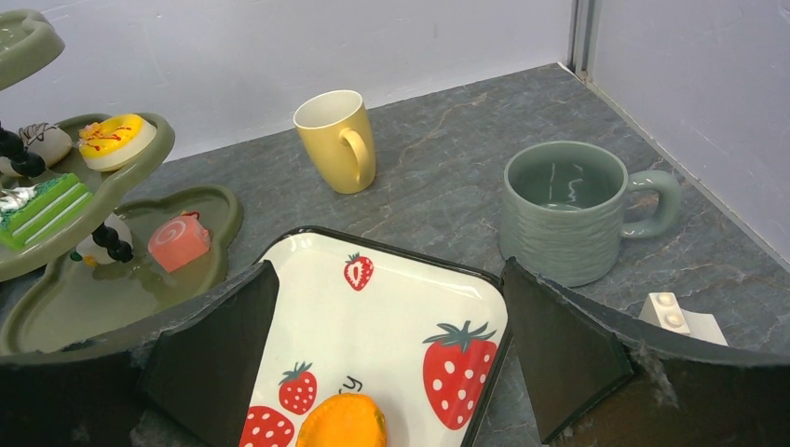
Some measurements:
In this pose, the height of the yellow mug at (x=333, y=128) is 10.3 centimetres.
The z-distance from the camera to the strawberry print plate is 32.8 centimetres.
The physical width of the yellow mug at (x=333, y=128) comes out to 7.4 centimetres.
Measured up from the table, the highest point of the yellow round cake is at 16.2 centimetres.
